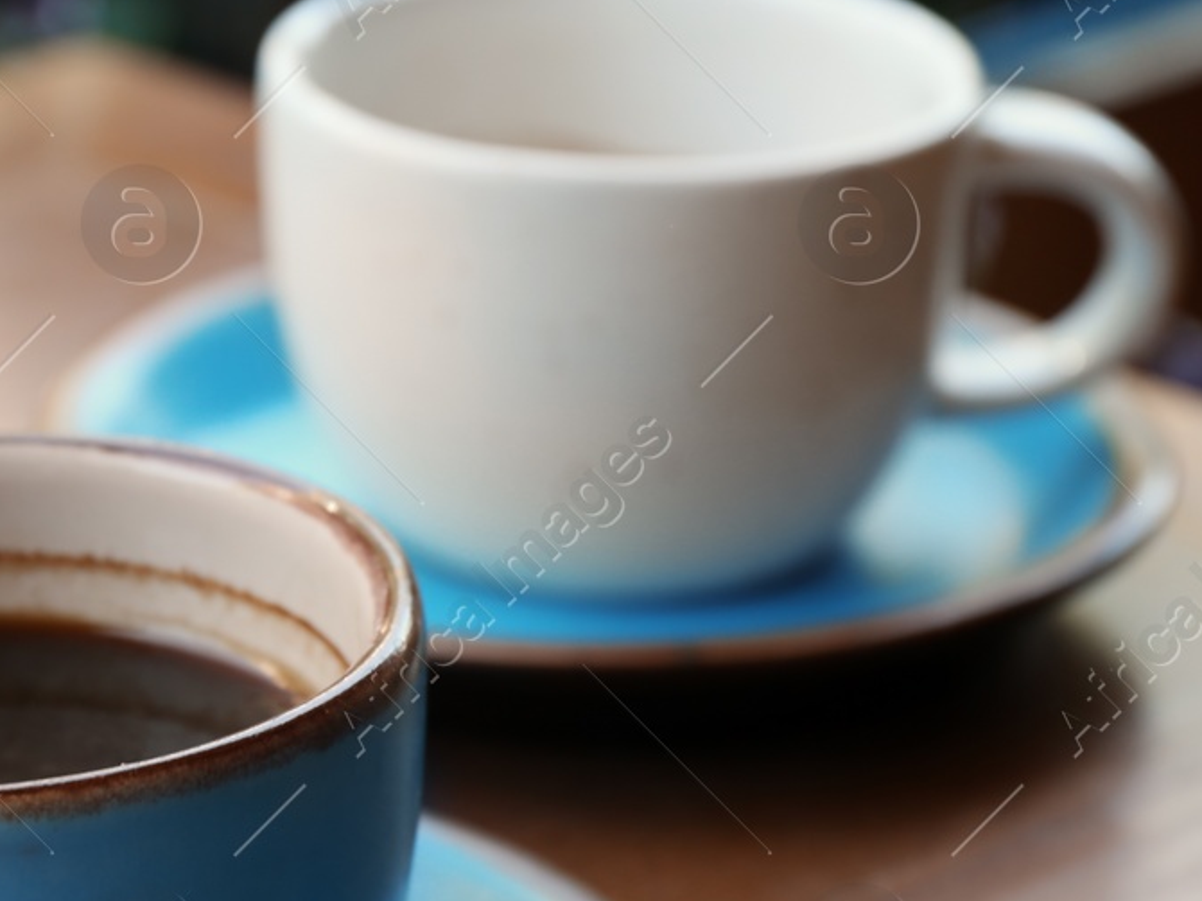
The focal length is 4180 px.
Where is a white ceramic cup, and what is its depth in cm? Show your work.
Location: (662, 248)
Edge pixels: (266, 248), (1170, 257)
Size in the image = √((1170 - 266)² + (257 - 248)²) = 904 px
True size ≈ 11.7 cm
Distance = focal length × true size / size in the image = 4180 × 11.7 / 904 = 54.1 cm
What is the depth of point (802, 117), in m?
0.587
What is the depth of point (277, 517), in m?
0.422
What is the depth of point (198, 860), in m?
0.376
